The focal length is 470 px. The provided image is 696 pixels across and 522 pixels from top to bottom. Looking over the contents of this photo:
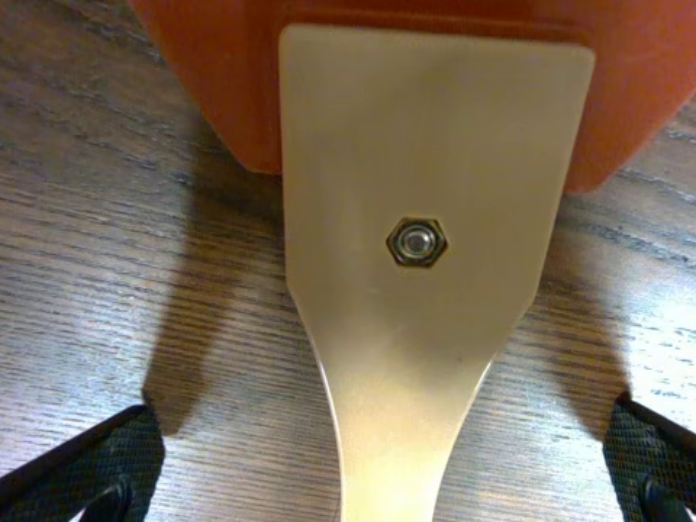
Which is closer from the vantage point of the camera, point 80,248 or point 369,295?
point 369,295

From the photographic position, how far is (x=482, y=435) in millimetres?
97

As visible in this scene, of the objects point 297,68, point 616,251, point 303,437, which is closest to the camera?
point 297,68

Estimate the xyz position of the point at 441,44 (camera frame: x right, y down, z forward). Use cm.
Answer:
(1.0, -2.3, 4.9)

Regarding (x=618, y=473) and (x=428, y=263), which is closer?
(x=428, y=263)

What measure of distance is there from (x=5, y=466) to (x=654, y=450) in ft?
0.446

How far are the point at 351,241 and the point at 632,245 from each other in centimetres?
5.0

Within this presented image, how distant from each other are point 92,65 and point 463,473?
0.338 ft

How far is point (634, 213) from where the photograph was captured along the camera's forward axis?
72 mm

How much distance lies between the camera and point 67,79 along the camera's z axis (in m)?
0.072

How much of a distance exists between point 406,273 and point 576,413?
0.058 metres

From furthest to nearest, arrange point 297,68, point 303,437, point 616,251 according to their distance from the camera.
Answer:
point 303,437 > point 616,251 > point 297,68

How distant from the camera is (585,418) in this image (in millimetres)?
92

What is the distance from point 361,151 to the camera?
0.178 feet

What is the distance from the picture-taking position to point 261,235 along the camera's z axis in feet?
0.265

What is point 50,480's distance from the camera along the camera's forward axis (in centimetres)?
6.9

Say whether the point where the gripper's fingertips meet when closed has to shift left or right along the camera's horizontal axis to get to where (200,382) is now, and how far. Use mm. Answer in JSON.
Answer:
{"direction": "left", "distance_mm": 36}

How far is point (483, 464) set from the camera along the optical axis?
10.1cm

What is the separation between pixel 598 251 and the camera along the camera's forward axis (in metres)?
0.076

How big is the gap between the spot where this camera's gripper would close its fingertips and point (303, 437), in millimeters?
18

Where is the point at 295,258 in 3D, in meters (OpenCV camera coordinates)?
(-0.007, 0.000, 0.061)

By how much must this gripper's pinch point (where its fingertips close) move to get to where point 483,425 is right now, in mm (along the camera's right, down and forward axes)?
(21, 0, 1)

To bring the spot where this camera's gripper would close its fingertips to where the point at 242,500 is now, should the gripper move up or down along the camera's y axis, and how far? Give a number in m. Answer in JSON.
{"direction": "down", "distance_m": 0.023}

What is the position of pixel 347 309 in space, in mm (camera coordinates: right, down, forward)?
(0, 7, 64)

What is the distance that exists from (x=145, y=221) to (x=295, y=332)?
32 millimetres

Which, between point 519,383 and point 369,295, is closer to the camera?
point 369,295

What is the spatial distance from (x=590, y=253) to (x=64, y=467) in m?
0.088
